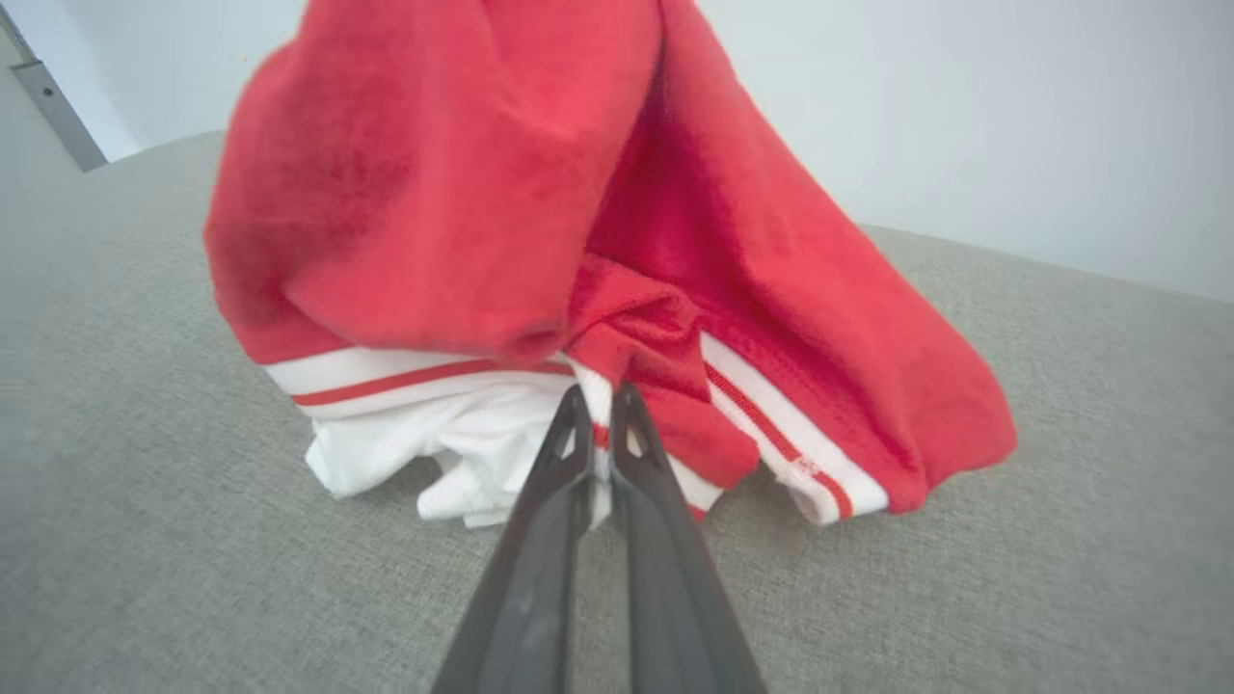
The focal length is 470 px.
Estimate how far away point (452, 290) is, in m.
0.10
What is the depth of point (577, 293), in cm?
11.6
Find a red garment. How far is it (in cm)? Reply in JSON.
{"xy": [435, 193], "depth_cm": 9.6}
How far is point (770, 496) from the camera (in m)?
0.15
